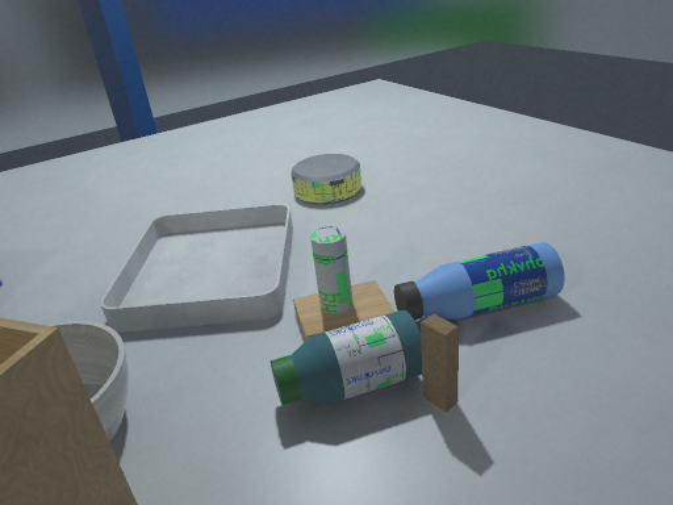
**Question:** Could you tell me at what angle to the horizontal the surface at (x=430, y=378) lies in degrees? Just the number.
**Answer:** 90

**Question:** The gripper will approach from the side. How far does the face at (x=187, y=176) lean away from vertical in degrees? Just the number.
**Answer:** 90

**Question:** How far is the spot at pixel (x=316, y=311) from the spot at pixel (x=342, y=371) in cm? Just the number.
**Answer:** 10

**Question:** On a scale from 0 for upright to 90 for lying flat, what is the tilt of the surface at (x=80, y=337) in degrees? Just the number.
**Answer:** 10

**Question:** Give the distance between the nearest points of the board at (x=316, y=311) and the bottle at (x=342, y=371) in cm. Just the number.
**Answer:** 2

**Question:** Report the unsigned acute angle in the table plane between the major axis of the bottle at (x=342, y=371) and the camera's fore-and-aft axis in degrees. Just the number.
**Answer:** 75

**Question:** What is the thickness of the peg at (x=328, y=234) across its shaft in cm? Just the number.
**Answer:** 3

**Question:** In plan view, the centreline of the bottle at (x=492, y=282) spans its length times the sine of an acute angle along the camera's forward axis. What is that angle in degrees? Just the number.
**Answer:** 14

